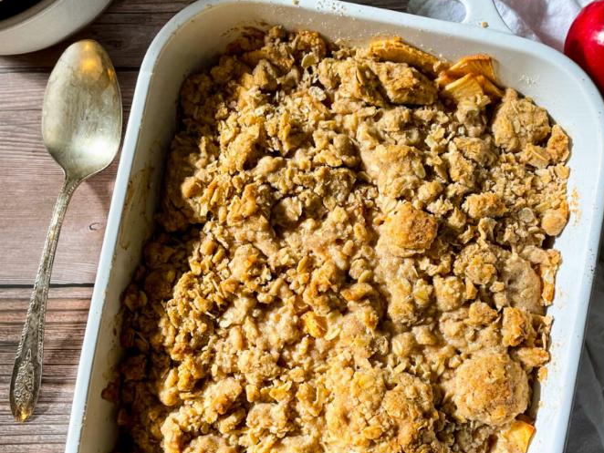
How long is the ornate spoon handle at pixel x=36, y=319 at its longest point in cm? Just the number.
13.3
